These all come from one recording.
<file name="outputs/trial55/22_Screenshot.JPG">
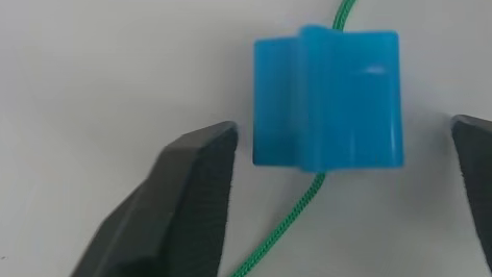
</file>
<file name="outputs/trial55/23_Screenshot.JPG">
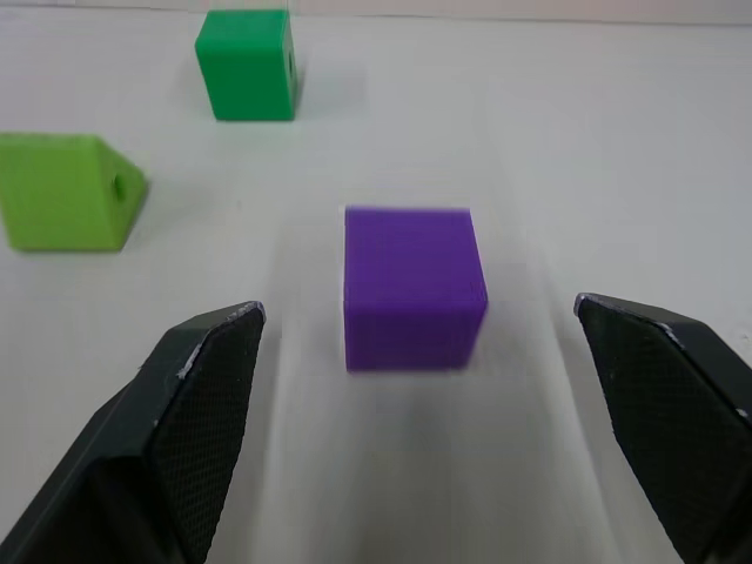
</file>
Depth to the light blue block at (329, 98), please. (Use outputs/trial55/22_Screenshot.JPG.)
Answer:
I'd estimate 9.0 cm.
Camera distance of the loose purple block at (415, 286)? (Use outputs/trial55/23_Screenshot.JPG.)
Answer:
Roughly 9.0 cm from the viewpoint.
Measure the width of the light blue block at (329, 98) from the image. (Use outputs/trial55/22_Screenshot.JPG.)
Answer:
3.3 cm wide.
